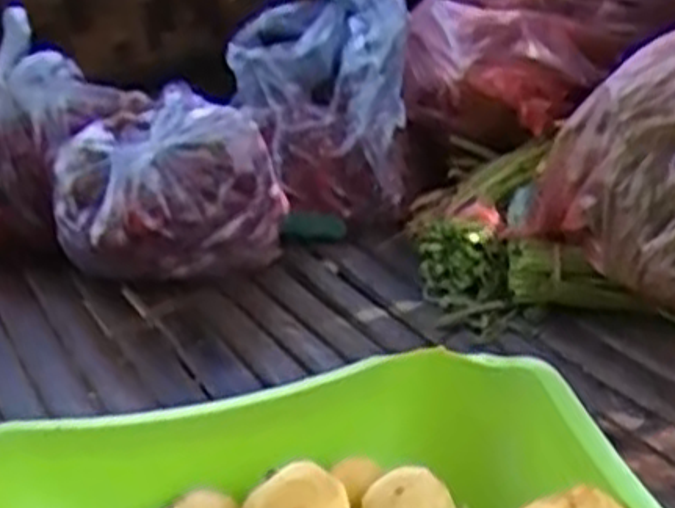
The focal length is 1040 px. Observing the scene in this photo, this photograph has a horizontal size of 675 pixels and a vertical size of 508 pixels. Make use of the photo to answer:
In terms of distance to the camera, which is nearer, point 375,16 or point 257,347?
point 257,347

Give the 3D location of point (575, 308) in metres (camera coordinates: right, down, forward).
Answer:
(0.155, 0.035, 0.676)

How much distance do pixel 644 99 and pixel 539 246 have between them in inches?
4.80

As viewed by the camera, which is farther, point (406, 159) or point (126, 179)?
point (406, 159)

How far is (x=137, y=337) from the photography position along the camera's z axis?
0.69 m

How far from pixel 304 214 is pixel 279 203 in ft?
0.25

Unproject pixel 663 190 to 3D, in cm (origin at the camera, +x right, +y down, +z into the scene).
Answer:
(18.5, -3.6, 58.9)

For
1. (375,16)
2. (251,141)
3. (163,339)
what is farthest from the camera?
(375,16)

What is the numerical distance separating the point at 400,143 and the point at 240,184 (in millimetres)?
164

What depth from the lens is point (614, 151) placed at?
61.2 cm

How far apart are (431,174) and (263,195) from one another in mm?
171

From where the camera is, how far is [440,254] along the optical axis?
709 millimetres

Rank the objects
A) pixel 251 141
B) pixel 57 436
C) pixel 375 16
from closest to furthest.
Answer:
1. pixel 57 436
2. pixel 251 141
3. pixel 375 16

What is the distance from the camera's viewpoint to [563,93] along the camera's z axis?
750mm

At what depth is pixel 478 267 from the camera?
2.301 ft

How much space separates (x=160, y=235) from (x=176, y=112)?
99 mm

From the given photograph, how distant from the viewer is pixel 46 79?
2.835 feet

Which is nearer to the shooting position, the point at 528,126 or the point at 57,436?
the point at 57,436

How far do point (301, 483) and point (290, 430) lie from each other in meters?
0.06

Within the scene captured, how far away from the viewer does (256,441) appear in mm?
458

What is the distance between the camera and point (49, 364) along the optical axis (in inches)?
27.64

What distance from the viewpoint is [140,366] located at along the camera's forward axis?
2.223ft

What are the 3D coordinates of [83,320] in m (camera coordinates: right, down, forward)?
(-0.176, 0.046, 0.725)
